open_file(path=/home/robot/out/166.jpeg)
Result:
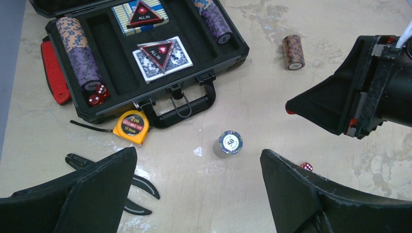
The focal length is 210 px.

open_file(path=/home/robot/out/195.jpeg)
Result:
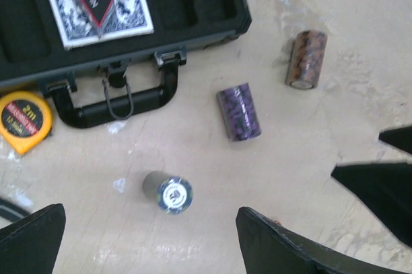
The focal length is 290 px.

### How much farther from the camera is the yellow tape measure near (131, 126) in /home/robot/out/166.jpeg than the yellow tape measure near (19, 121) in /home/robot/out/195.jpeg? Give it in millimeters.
78 mm.

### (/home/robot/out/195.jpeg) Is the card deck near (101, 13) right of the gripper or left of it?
Left.

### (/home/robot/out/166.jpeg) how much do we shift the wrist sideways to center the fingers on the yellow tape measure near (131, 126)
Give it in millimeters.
132 mm left.

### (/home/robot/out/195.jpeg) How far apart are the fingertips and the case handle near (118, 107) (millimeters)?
199 mm.

